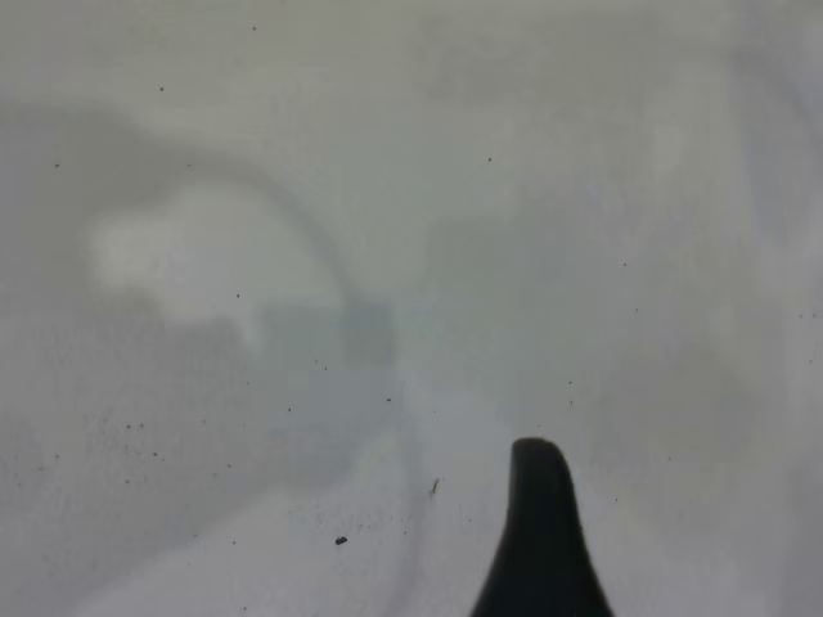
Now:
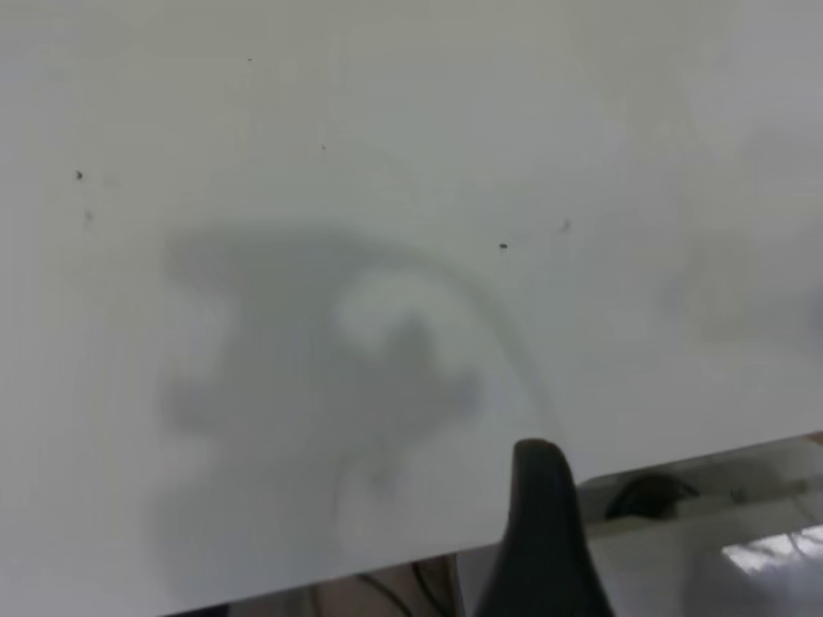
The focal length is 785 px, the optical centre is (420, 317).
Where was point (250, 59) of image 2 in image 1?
out of view
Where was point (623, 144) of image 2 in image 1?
[507, 342]
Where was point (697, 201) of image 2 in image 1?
[602, 407]
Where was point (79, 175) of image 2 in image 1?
out of view
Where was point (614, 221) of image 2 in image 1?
[498, 456]
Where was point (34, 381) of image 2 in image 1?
out of view
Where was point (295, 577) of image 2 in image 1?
out of view
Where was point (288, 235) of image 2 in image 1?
out of view
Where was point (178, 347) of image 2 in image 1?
out of view
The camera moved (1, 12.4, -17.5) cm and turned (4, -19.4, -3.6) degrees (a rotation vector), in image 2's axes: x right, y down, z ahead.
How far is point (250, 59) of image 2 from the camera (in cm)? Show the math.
Match in image 1: out of view, so can't triangulate
Estimated depth ~ 39.6 cm
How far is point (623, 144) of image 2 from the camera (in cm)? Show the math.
Match in image 1: (507, 342)
Lens distortion: small
With the camera's turn undone = (507, 342) rotated by (-4, 19.4, 3.6) degrees = (796, 418)
Disparity in y = 418 - 144 = 274 px
Pixels from centre = 418 - 317 = 101 px
Depth = (focal length * move down - pixels from centre * move ahead) / disparity = (785 * 12.4 - 101 * (-17.5)) / 274 = (9734 - (-1767.5)) / 274 = 11501.5 / 274 = 42.0 cm
